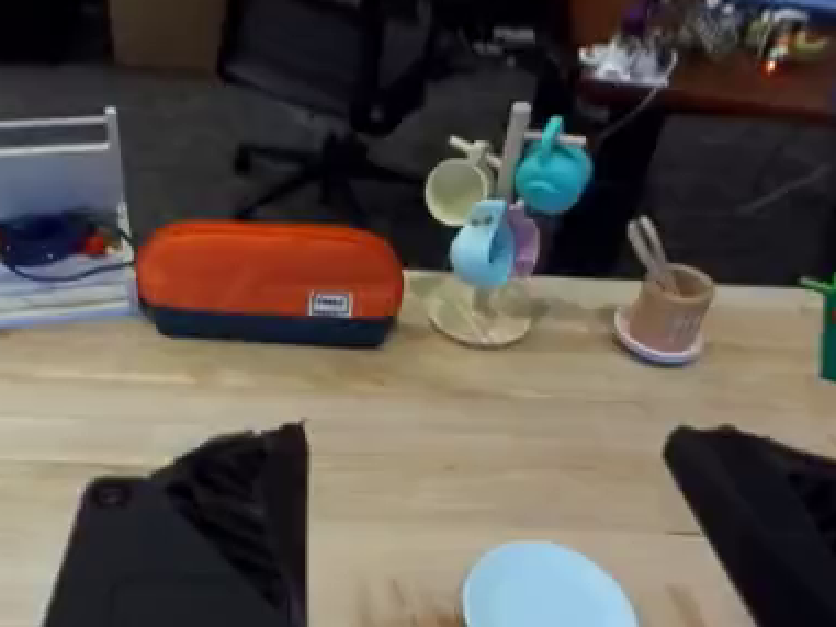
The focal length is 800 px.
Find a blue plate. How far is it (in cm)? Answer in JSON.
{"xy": [549, 617], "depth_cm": 53.2}
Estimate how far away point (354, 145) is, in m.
2.59
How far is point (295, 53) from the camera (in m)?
2.03
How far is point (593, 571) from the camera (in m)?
0.56
